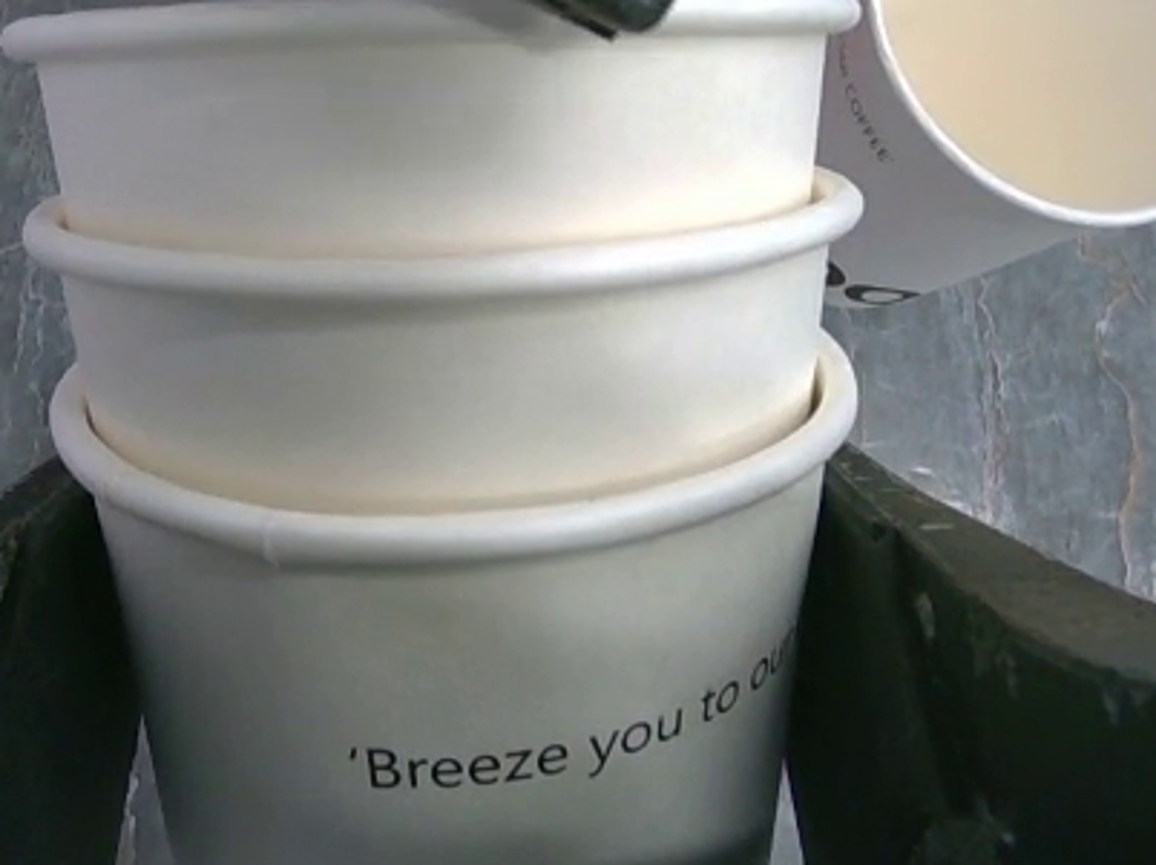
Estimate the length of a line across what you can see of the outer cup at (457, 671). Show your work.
True size ~ 5.8 cm
Edges: (146, 684), (790, 659)
Size in the image = sqrt((790 - 146)**2 + (684 - 659)**2) = 644 px
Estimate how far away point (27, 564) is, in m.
0.096
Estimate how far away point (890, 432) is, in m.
0.319
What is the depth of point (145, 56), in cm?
8.0
